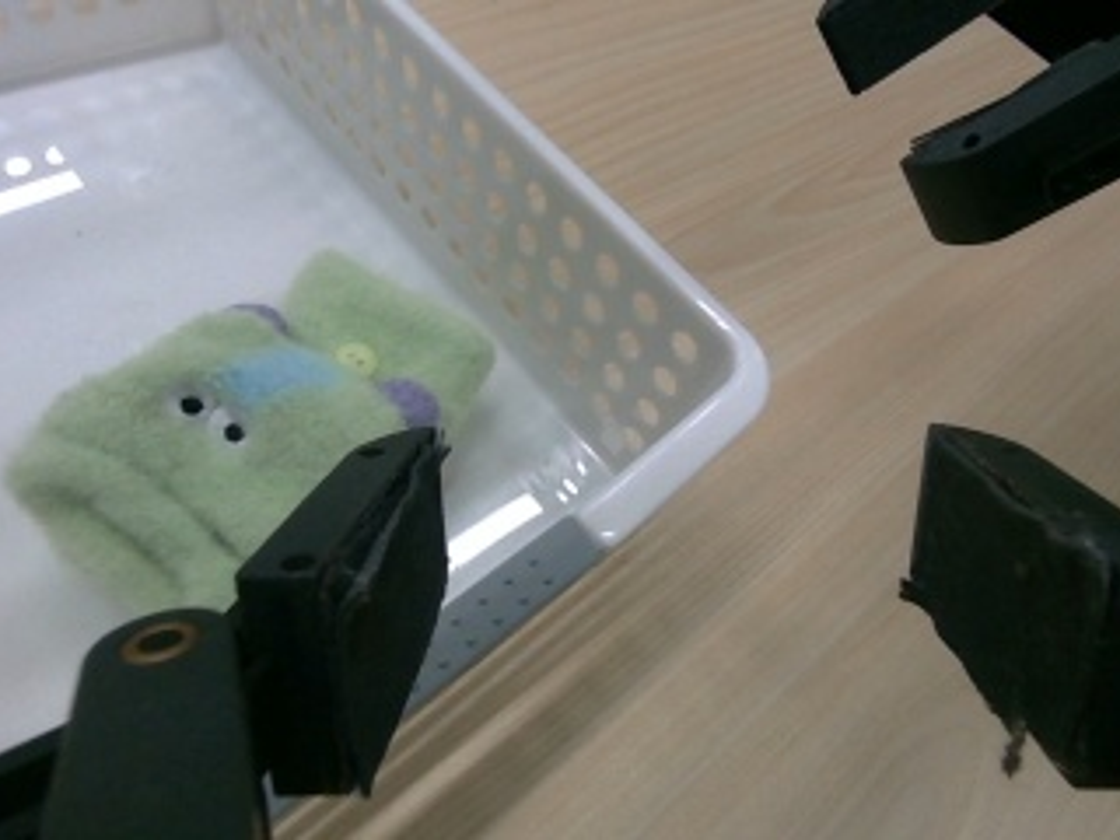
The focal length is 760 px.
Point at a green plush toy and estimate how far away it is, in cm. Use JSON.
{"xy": [176, 453], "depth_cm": 17.3}
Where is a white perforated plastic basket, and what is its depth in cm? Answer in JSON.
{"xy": [141, 148], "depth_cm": 27.4}
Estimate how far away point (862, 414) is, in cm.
29.0
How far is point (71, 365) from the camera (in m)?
0.23
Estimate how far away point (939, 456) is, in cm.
9.1
